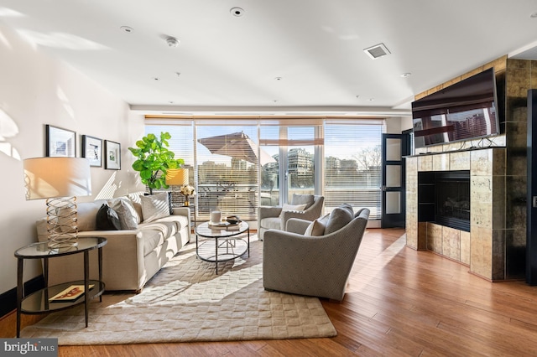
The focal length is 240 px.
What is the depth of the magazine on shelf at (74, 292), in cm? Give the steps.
Edges: (49, 301), (94, 285)
True size ≈ 40.4 cm
Size in pixels = sqrt((94 - 49)^2 + (301 - 285)^2) = 48 px
Distance = focal length * true size / size in pixels = 240 * 40.4 / 48 = 202.0 cm
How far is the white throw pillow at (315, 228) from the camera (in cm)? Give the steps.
Edges: (305, 231), (324, 231)
True size ≈ 18.9 cm
Size in pixels = 324 - 305 = 19 px
Distance = focal length * true size / size in pixels = 240 * 18.9 / 19 = 238.7 cm
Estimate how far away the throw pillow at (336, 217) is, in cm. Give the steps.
Edges: (323, 233), (354, 215)
True size ≈ 33.7 cm
Size in pixels = sqrt((354 - 323)^2 + (233 - 215)^2) = 36 px
Distance = focal length * true size / size in pixels = 240 * 33.7 / 36 = 224.7 cm
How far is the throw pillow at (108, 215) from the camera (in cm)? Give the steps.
Edges: (106, 203), (106, 230)
True size ≈ 29.3 cm
Size in pixels = 230 - 203 = 27 px
Distance = focal length * true size / size in pixels = 240 * 29.3 / 27 = 260.4 cm
